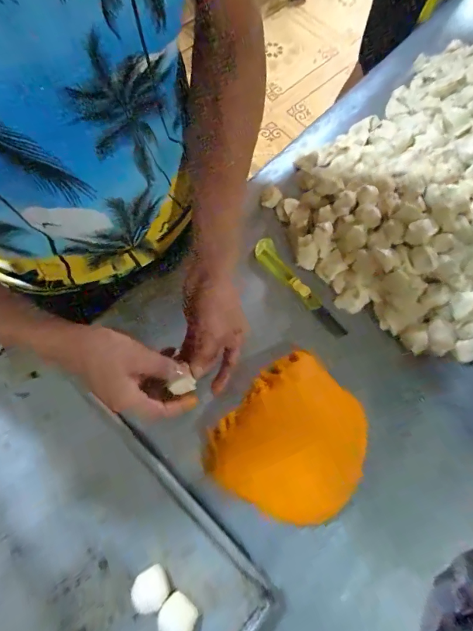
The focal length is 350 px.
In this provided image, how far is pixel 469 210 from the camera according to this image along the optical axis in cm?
47.0

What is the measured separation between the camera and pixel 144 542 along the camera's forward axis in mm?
426

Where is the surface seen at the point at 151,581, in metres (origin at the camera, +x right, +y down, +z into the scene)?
(-0.089, 0.280, 0.406)

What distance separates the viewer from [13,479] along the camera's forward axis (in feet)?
1.475

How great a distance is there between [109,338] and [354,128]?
52.3cm

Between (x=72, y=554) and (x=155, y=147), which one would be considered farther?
(x=72, y=554)

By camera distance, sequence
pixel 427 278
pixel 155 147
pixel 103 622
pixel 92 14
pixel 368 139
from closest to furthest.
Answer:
pixel 92 14, pixel 155 147, pixel 103 622, pixel 427 278, pixel 368 139

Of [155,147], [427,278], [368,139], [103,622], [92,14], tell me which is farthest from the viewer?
[368,139]

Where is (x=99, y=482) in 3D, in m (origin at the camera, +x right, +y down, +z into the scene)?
(-0.162, 0.196, 0.447)

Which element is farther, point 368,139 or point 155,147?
point 368,139

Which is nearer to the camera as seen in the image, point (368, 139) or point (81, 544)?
point (81, 544)

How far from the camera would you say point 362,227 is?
48.2 cm

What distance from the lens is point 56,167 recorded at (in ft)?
0.922

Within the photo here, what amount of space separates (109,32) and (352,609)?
616mm

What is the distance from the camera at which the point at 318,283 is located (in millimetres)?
517

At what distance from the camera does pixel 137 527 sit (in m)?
0.432

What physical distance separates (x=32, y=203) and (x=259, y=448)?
1.231 ft

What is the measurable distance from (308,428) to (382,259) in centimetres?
24.8

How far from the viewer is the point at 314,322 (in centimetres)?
50.5

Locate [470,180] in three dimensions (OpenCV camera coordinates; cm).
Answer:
(34.3, -19.8, 48.0)

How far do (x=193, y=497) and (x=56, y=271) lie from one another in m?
0.321

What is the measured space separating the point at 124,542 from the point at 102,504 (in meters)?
0.048

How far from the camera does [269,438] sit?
46.6cm
